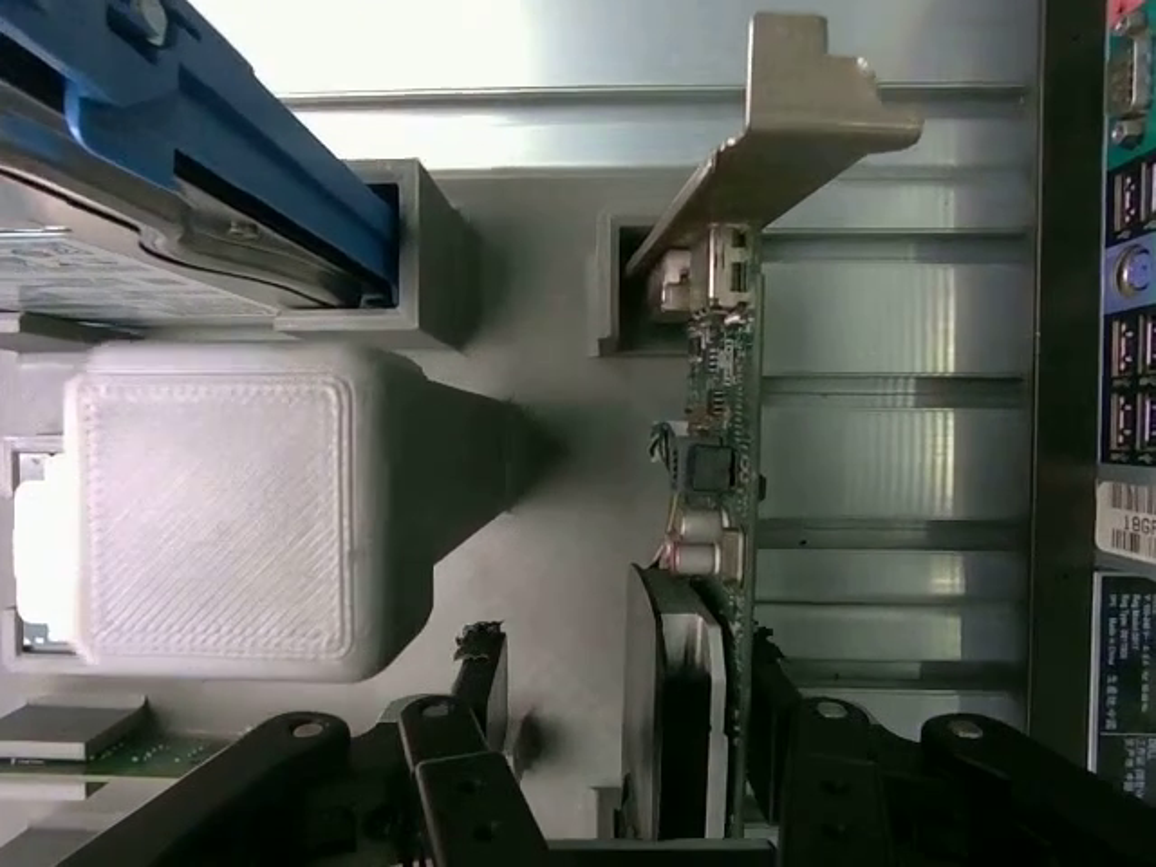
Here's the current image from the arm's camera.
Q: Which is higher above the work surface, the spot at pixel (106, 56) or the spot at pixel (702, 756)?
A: The spot at pixel (106, 56) is higher.
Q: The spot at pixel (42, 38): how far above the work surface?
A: It's 139 mm up.
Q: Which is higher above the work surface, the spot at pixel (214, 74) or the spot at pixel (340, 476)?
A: The spot at pixel (340, 476) is higher.
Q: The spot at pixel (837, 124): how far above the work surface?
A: It's 123 mm up.
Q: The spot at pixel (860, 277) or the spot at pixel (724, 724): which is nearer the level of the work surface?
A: It's the spot at pixel (860, 277).
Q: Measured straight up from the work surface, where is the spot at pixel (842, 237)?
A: It's 0 mm up.
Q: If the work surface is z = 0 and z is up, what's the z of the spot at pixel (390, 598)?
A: It's 139 mm up.
